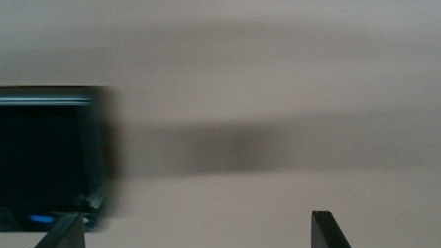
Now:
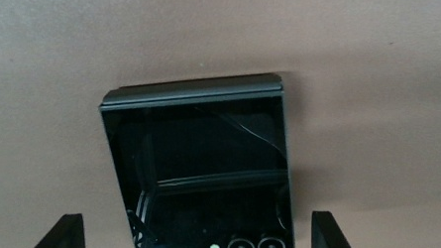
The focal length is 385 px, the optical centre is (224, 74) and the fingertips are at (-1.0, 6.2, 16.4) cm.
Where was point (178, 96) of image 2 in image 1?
[19, 99]
